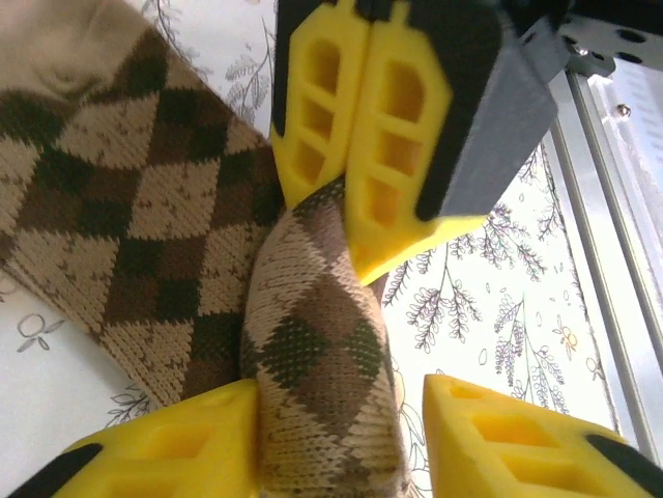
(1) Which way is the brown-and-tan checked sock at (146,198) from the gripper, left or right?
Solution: I'm going with left.
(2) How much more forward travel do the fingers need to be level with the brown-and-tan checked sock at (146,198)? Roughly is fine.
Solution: Still 5 centimeters.
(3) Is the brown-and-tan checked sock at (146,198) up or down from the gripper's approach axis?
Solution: Move the gripper up.
